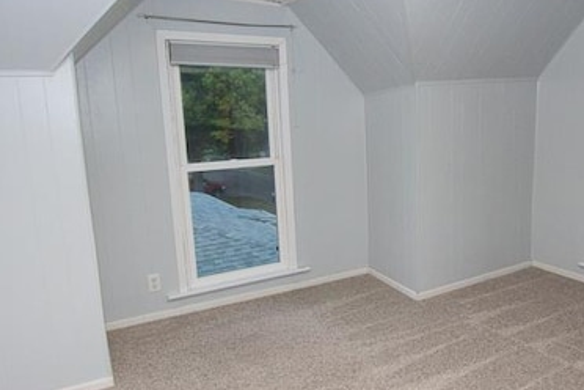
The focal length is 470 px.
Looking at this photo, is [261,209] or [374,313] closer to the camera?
[374,313]

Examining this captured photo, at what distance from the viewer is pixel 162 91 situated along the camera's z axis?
318 cm

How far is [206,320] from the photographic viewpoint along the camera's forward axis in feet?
10.8

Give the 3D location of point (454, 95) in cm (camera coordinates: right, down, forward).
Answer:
(119, -73, 328)

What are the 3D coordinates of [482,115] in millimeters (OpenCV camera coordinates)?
(1471, -610, 3416)

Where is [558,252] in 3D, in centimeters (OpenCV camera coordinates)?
(218, 47, 355)

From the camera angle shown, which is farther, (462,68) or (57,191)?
(462,68)

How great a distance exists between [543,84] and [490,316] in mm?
1956

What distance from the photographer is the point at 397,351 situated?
262cm

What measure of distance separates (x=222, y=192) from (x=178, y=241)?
0.49 metres

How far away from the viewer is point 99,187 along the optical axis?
312 centimetres

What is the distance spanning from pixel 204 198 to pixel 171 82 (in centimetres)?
87

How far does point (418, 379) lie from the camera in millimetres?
2325

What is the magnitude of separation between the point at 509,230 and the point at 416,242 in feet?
3.14

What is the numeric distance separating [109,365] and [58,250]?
65 cm

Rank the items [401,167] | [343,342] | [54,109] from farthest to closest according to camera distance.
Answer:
1. [401,167]
2. [343,342]
3. [54,109]

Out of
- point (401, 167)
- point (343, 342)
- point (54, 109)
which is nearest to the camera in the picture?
point (54, 109)

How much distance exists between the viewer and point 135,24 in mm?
3066

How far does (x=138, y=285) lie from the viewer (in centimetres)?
330

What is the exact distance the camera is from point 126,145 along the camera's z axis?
3.15 metres

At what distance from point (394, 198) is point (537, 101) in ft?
4.85

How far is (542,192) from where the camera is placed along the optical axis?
12.0ft

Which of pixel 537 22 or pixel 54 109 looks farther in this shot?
pixel 537 22
